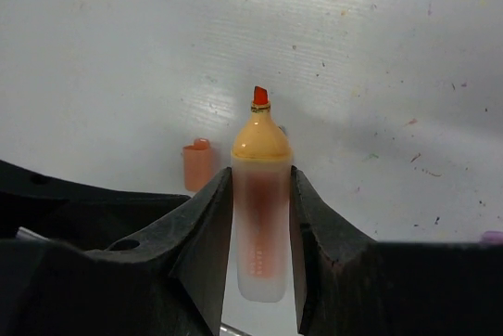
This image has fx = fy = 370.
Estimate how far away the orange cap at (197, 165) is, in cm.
30.8
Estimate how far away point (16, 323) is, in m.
0.030
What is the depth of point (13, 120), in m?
0.394
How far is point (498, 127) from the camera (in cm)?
24.8
